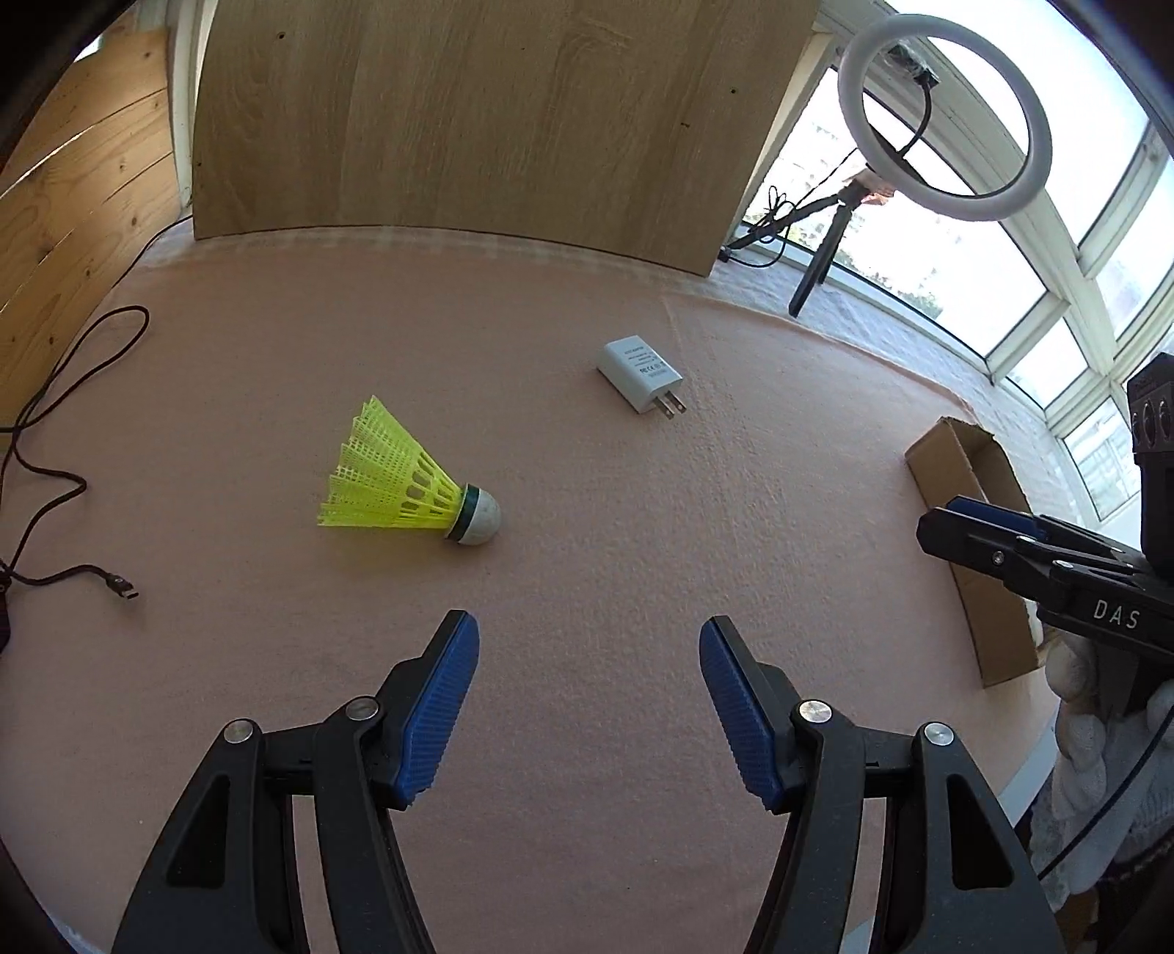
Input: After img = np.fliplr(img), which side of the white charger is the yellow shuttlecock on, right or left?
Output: right
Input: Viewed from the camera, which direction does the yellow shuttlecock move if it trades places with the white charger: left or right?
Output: right
